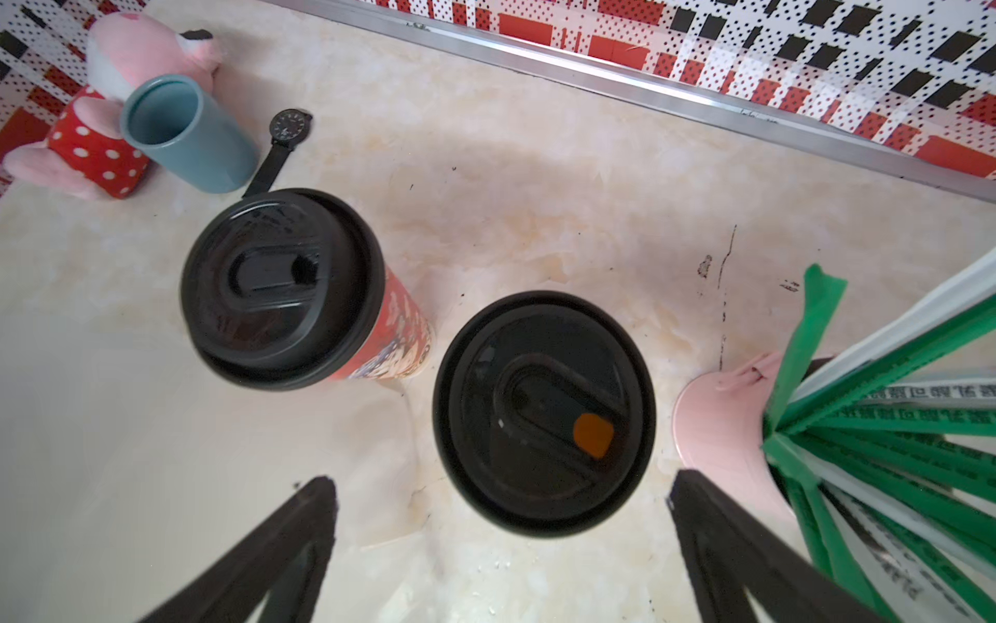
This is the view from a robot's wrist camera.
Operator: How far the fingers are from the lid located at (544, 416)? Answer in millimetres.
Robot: 40 mm
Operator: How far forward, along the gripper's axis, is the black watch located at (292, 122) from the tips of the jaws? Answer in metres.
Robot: 0.366 m
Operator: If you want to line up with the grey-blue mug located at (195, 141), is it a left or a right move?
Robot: left
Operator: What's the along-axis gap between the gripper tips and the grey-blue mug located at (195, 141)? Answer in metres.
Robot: 0.278 m
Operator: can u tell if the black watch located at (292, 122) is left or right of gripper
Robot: left
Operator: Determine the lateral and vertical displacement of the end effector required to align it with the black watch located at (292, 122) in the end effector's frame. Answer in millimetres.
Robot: left by 236 mm / up by 86 mm
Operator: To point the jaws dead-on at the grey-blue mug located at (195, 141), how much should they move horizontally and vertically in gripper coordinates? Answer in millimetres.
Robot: left by 280 mm / up by 72 mm
